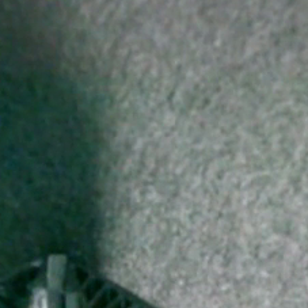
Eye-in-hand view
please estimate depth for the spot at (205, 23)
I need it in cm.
It's 14.1 cm away.
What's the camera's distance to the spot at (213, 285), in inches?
The spot at (213, 285) sits about 6.1 in away.
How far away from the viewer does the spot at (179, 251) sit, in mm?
I'd say 154 mm.
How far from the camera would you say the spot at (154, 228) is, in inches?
The spot at (154, 228) sits about 6.0 in away.
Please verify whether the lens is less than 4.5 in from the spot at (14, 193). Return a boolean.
false
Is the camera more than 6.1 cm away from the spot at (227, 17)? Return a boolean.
true
